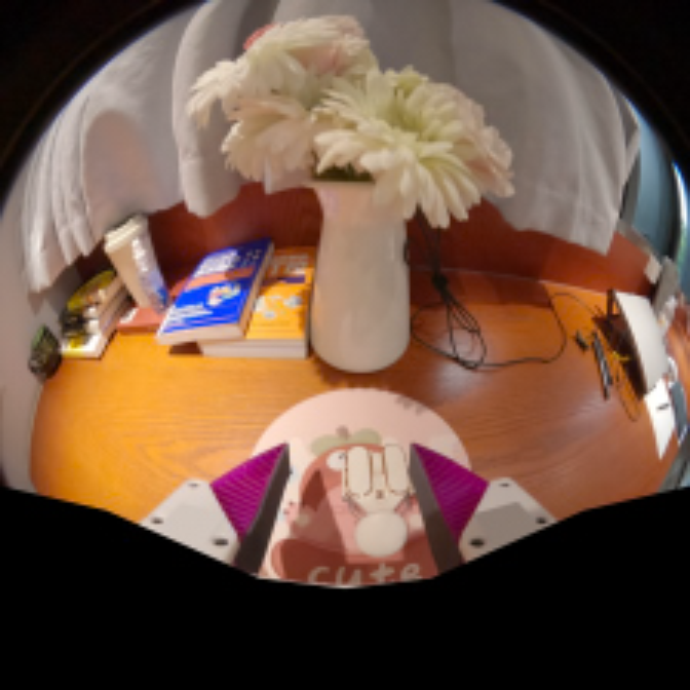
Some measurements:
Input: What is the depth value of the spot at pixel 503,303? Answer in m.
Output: 0.418
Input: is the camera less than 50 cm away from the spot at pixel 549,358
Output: yes
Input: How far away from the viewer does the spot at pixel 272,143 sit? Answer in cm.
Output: 11.1
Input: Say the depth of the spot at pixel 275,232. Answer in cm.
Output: 43.0
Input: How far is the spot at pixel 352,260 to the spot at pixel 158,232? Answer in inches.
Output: 16.9
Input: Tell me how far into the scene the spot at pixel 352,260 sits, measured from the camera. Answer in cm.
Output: 23.5
